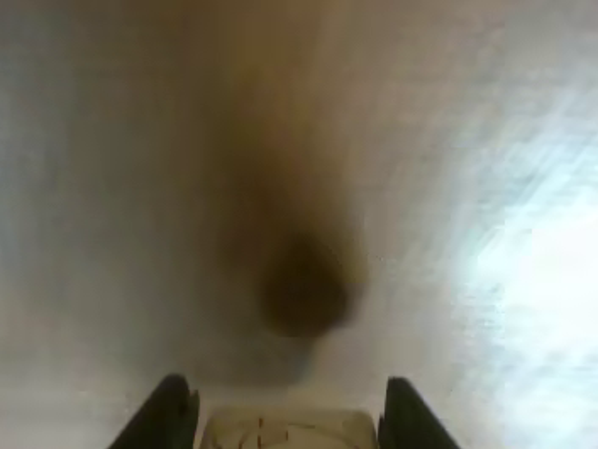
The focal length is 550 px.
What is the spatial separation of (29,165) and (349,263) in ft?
0.183

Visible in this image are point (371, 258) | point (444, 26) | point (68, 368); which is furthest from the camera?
point (68, 368)

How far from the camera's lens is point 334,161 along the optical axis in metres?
0.085

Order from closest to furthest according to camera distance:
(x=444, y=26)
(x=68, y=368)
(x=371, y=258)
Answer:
(x=444, y=26) < (x=371, y=258) < (x=68, y=368)

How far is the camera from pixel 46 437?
13.3 centimetres

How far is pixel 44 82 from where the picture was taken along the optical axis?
0.078 meters

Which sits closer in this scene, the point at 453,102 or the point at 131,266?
the point at 453,102

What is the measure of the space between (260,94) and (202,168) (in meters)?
0.016

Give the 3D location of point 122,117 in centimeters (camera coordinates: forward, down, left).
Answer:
(8.1, -1.6, 2.6)

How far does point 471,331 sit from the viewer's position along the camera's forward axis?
10.7 centimetres

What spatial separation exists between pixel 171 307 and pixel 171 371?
1.9 centimetres

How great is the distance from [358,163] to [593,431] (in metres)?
0.089

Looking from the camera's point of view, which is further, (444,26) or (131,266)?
(131,266)

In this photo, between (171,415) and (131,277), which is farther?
(131,277)

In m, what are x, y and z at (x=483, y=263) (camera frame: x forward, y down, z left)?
(0.097, 0.007, -0.032)

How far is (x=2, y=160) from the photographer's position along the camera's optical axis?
0.283 feet

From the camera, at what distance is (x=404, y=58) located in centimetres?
7.5

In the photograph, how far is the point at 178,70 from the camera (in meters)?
0.077

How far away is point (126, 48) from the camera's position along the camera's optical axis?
0.075m

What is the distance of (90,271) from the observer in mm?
100

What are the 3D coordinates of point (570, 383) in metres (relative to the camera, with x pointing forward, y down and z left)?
(0.115, 0.033, -0.056)
